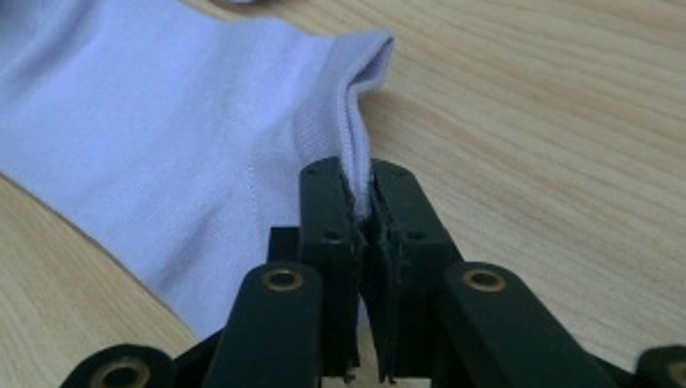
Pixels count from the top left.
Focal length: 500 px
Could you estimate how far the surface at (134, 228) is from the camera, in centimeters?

About 12.8 centimeters.

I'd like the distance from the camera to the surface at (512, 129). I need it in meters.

About 0.144 meters.

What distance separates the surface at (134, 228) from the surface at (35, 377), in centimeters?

About 4.8 centimeters.

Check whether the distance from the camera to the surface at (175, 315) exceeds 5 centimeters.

Yes.

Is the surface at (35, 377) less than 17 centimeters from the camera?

Yes.

